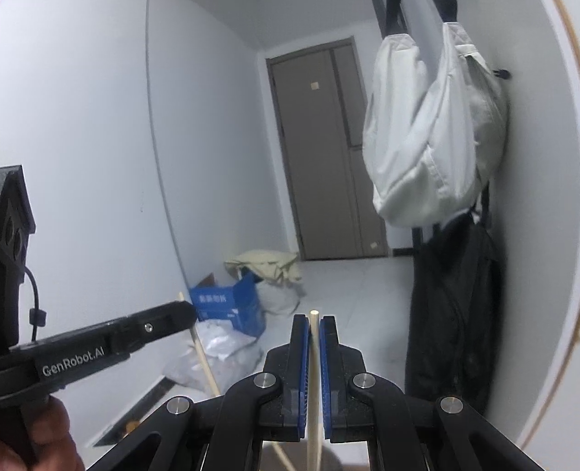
**Question:** Need the camera-distance difference: point (344, 204) minus point (114, 420).
**Answer:** 1.64 m

**Question:** I'd like to know the distance between point (366, 95) and point (114, 420).
**Answer:** 2.74 m

**Question:** How far off is point (267, 252) from whoever took this picture?
**Answer:** 1.77 m

